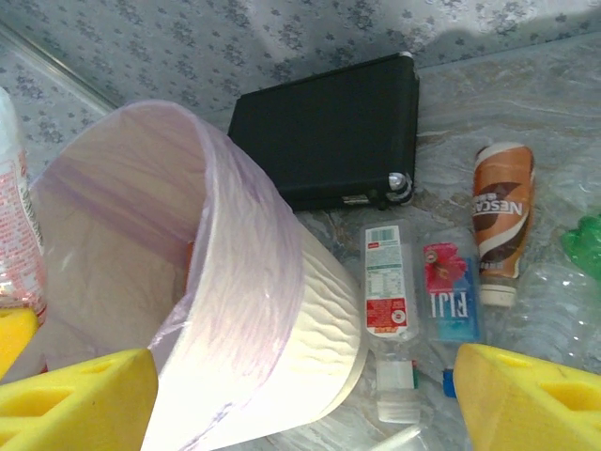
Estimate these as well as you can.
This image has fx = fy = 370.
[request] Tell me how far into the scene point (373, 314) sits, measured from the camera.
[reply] 376 millimetres
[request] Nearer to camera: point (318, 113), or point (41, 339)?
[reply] point (41, 339)
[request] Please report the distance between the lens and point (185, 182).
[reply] 371 millimetres
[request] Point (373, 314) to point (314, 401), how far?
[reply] 102 millimetres
